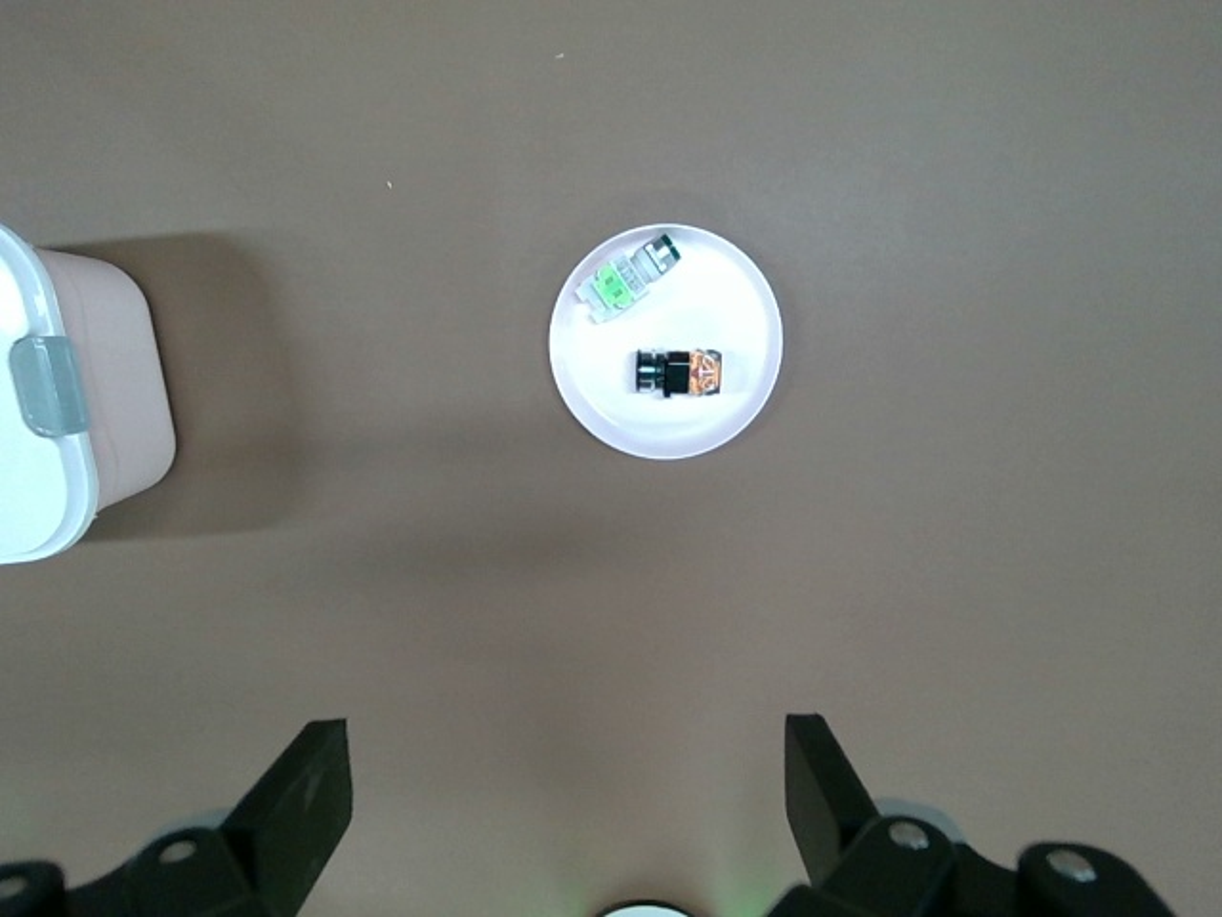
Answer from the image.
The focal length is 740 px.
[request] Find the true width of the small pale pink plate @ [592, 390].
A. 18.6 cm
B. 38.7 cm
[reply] A
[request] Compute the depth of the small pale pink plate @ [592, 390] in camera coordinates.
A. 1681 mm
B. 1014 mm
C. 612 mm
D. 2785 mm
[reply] C
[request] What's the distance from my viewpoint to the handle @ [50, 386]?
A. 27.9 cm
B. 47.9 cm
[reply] B
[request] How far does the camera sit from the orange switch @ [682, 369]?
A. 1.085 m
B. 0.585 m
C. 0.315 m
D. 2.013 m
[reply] B
